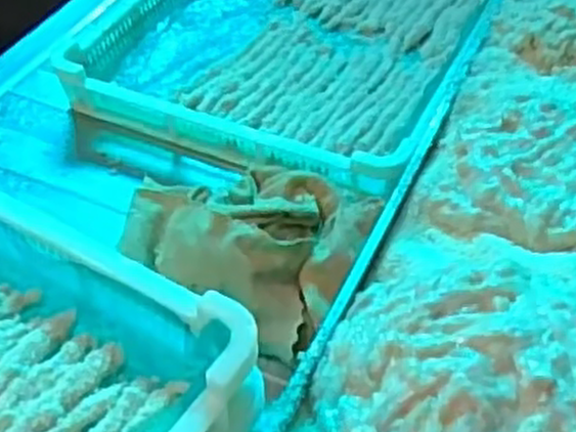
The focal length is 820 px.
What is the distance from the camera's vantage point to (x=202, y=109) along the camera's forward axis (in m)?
0.863

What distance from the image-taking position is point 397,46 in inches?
36.25

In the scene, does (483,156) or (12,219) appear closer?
(12,219)

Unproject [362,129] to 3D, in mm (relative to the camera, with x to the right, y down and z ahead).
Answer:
(76, -88, 824)

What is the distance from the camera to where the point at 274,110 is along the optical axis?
849 millimetres

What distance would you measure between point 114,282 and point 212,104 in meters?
0.373

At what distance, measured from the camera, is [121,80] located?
90.0 cm

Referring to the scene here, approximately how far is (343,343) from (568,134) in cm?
28.3

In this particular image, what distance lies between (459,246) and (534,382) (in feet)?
0.537

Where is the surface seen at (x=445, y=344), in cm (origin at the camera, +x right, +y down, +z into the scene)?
(10.5, 8.5, 53.7)

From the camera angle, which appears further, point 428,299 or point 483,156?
point 483,156

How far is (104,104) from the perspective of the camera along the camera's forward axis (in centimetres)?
86.8

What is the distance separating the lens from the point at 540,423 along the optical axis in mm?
495

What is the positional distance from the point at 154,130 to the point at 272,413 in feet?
1.334

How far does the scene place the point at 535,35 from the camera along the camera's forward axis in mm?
800

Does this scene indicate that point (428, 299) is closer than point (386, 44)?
Yes

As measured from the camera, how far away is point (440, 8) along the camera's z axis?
959 millimetres

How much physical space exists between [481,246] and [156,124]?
0.381 meters

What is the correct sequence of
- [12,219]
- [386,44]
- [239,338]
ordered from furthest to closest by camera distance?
[386,44], [12,219], [239,338]

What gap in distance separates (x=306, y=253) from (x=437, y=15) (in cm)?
41.9

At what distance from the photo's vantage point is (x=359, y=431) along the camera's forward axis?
1.691ft

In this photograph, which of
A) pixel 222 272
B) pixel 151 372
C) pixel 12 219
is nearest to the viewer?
pixel 151 372

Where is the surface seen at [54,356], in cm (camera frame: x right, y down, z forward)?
(-14.0, 8.5, 51.4)
